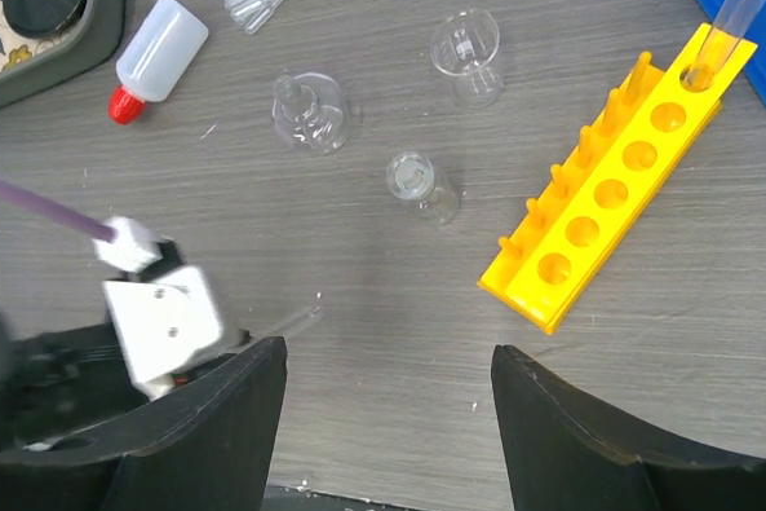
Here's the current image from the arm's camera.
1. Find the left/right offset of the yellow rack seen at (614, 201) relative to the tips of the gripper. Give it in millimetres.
153 to the right
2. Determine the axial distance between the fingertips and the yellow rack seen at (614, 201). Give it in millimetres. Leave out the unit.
190
